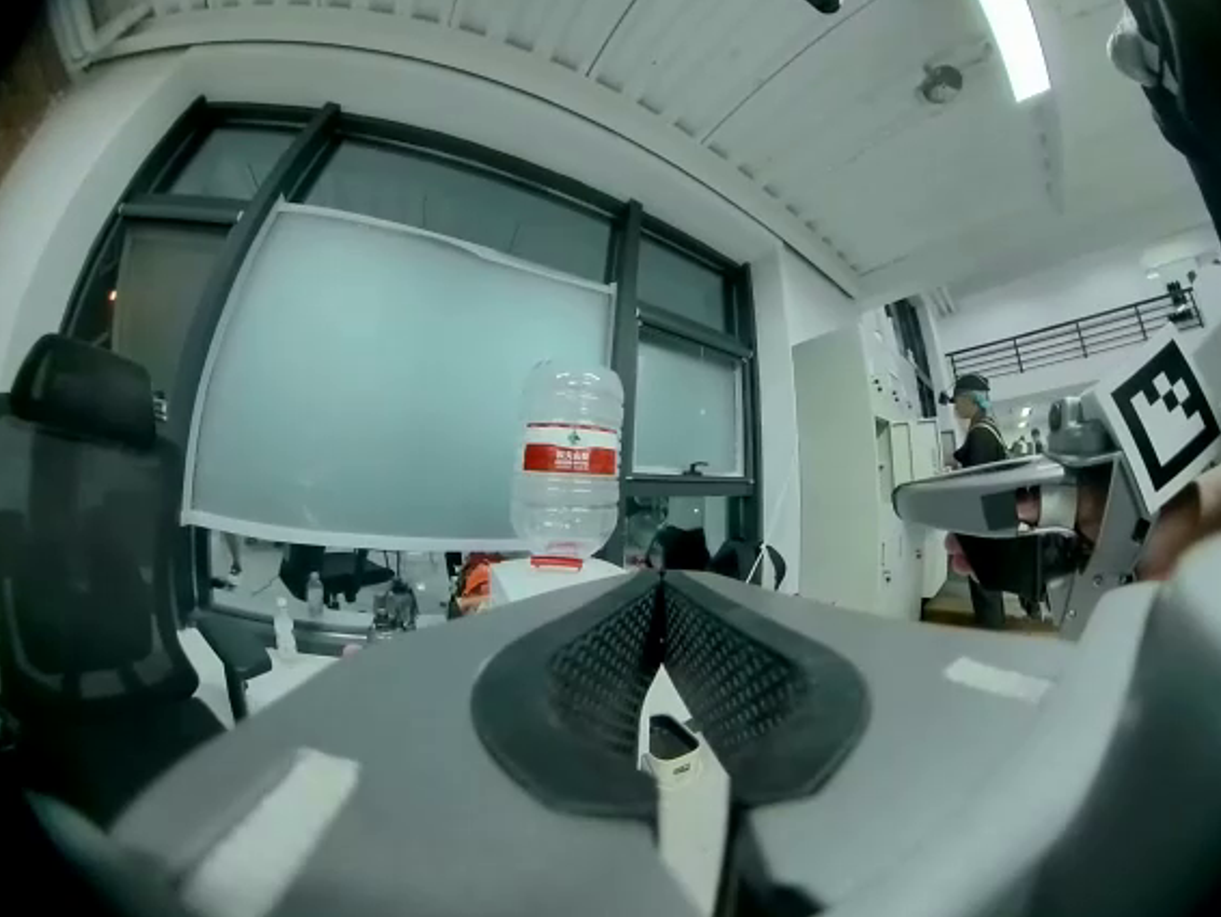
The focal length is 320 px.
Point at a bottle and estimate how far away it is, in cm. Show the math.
Position in the image: (572, 408)
Edge pixels: (561, 565), (574, 367)
Apparent size = √((574 − 561)² + (565 − 367)²) = 198 px
Real size ≈ 40.9 cm
Depth = focal length × real size ÷ apparent size = 320 × 40.9 ÷ 198 = 66.1 cm
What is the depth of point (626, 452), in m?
1.35
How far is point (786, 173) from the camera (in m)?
1.60
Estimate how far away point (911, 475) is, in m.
1.36
